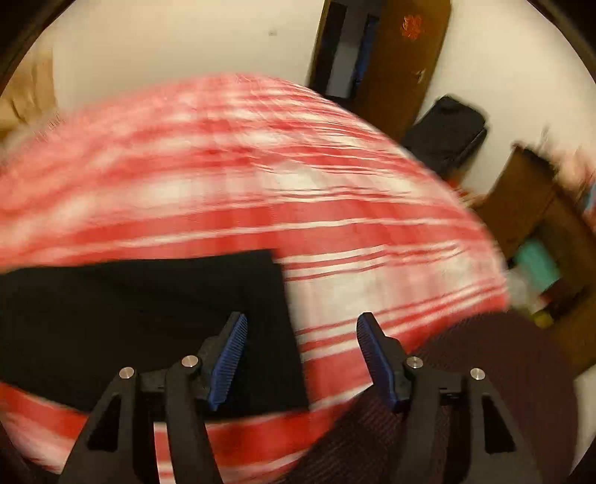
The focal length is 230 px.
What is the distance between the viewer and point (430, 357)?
158 millimetres

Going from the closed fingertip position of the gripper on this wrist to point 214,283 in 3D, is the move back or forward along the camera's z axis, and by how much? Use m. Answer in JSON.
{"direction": "forward", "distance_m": 0.050}

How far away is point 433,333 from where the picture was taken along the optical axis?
193 millimetres

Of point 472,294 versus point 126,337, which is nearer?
point 126,337

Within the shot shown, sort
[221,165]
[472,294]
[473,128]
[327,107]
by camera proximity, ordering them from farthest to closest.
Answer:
[473,128]
[327,107]
[221,165]
[472,294]

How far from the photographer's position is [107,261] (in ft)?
0.554

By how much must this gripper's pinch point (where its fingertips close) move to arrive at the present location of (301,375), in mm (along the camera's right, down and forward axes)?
(0, 52, 26)

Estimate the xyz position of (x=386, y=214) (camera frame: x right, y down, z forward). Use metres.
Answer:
(0.111, -0.054, 0.276)

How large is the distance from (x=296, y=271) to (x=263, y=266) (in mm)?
30

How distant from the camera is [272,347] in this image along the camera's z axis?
0.535ft

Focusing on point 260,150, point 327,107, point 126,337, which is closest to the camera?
point 126,337

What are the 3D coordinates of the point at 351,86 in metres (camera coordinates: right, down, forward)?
(0.959, -3.155, 3.312)

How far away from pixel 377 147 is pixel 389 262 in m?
0.332

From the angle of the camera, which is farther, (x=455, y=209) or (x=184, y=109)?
(x=184, y=109)

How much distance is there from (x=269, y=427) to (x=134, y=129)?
63.9cm

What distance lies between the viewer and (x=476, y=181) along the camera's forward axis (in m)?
1.384

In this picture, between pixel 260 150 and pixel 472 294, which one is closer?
pixel 472 294

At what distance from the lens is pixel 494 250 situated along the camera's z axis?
0.991ft

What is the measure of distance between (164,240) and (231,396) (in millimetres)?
160

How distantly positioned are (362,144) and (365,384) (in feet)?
1.441

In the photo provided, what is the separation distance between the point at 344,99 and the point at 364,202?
427.4 centimetres

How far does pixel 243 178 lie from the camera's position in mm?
284

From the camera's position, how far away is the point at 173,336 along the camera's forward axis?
14.6cm

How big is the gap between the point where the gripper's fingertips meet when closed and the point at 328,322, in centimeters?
6.3

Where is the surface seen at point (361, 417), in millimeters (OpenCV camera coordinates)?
(45, 118, 133)

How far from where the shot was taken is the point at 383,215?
27.4cm

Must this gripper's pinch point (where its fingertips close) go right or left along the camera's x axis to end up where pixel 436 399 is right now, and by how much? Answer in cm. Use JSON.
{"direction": "right", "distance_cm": 4.1}
